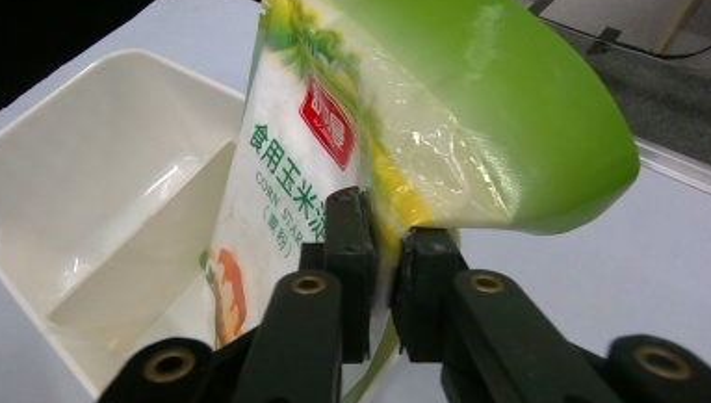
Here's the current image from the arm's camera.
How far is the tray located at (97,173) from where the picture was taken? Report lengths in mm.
257 millimeters

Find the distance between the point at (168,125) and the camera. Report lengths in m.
0.273 meters

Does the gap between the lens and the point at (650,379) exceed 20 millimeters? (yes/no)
Yes

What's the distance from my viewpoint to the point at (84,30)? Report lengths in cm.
92.2 centimeters

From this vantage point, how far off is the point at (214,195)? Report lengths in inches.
9.1 inches

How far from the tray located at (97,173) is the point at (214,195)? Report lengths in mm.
91 millimeters

